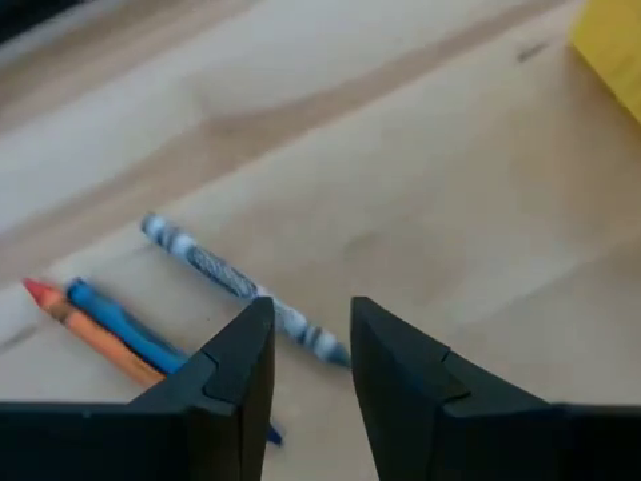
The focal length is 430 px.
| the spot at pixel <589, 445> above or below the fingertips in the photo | below |
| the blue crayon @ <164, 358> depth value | 148 millimetres |
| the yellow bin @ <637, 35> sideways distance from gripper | 99 millimetres to the right |
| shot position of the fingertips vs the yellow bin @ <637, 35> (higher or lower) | lower |
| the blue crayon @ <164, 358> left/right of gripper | left |
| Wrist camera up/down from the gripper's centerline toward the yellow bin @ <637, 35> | up |
